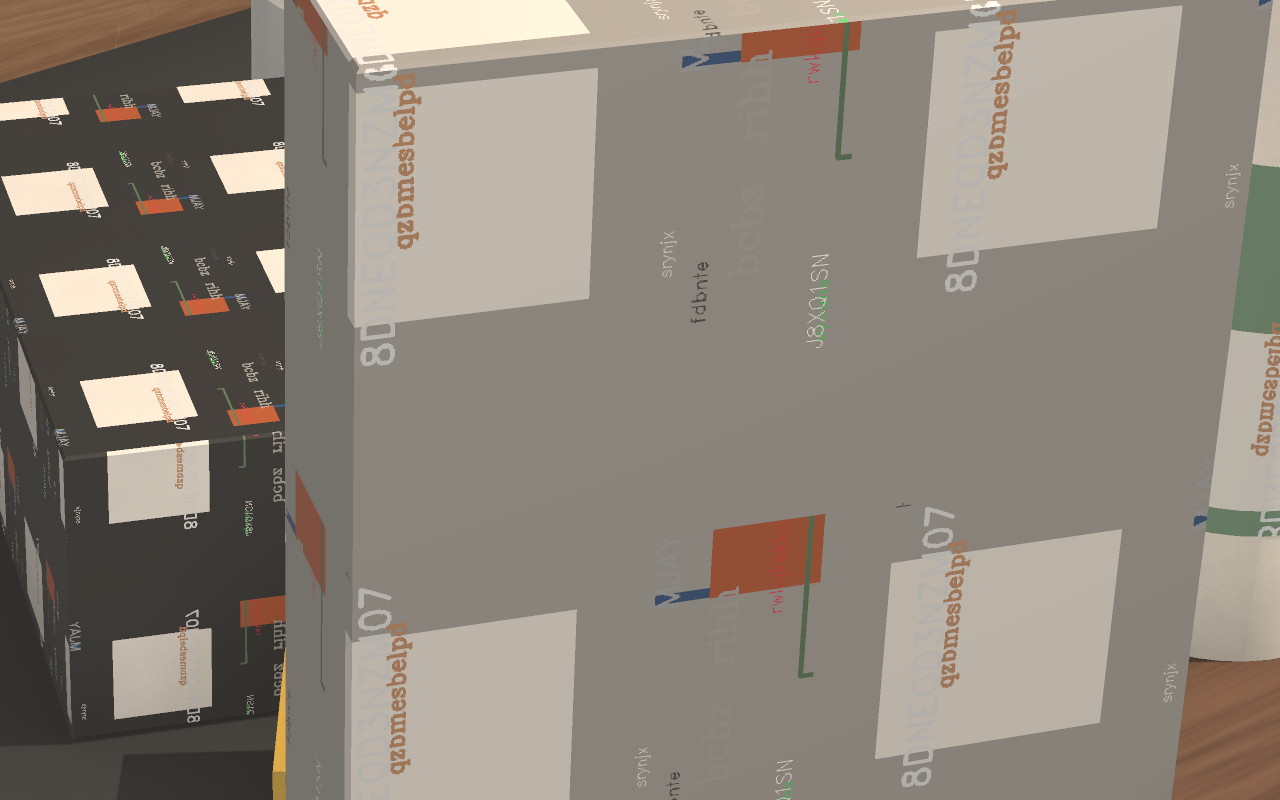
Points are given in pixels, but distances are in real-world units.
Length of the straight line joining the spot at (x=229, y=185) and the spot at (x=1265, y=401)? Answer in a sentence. My estimate is 29.6 centimeters.
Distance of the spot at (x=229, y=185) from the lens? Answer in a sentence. I'd estimate 116.5 centimeters.
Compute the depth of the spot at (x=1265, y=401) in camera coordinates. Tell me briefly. Roughly 109.0 centimeters.
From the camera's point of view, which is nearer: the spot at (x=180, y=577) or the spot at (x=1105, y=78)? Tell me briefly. Closer: the spot at (x=1105, y=78)
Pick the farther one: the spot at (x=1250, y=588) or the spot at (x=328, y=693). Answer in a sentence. The spot at (x=1250, y=588) lies farther out.
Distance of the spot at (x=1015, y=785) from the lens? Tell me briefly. Approximately 92.3 centimeters.
